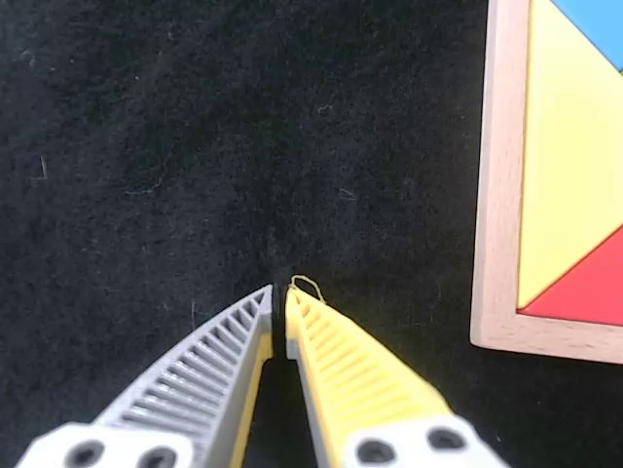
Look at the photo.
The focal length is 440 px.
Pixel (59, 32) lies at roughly 16.3 cm from the camera.
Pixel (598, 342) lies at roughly 13.2 cm from the camera.
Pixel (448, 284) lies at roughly 14.0 cm from the camera.
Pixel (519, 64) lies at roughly 14.6 cm from the camera.
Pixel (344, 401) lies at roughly 8.9 cm from the camera.
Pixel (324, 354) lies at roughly 10.5 cm from the camera.
